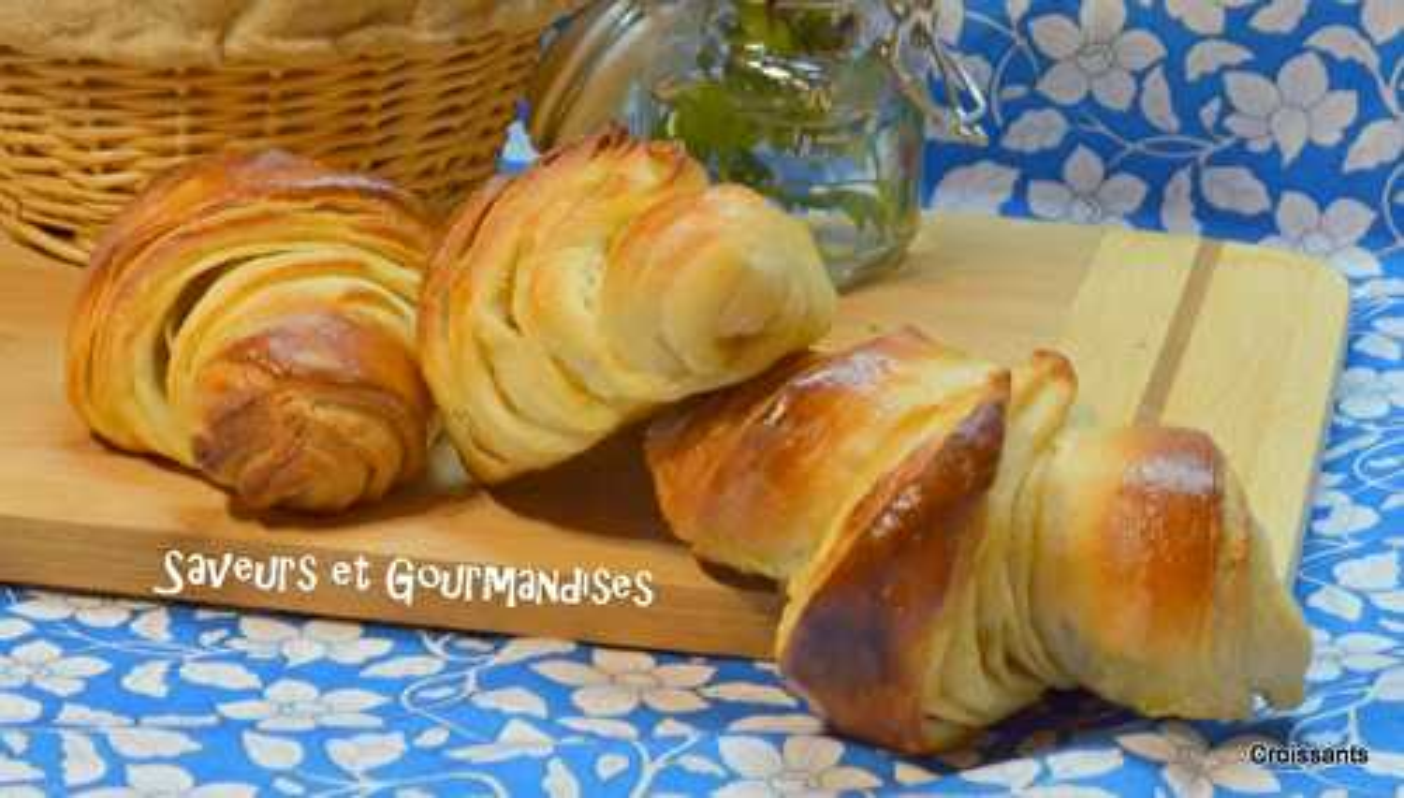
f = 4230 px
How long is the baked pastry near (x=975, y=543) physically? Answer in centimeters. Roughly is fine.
about 12 cm
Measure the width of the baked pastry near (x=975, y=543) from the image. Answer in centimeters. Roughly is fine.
about 8 cm
